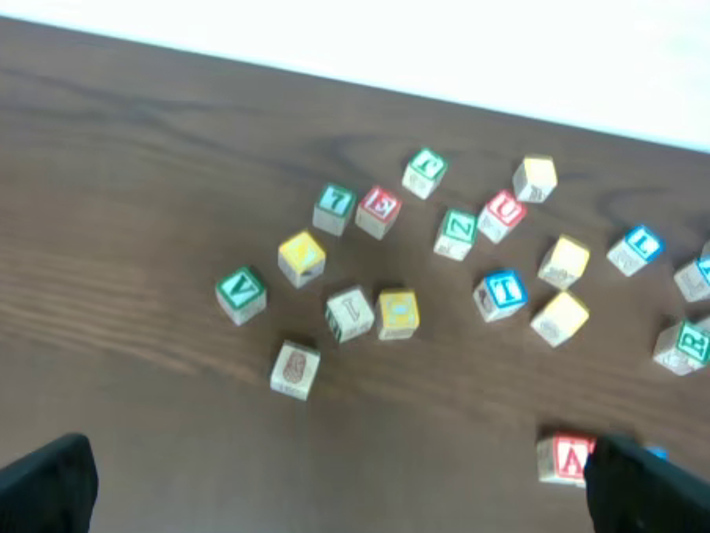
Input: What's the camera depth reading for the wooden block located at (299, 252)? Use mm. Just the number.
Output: 431
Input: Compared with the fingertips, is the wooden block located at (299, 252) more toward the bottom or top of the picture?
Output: top
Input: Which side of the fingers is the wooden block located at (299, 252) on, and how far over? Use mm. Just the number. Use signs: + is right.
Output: -32
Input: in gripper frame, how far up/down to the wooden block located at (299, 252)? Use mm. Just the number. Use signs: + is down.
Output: 94
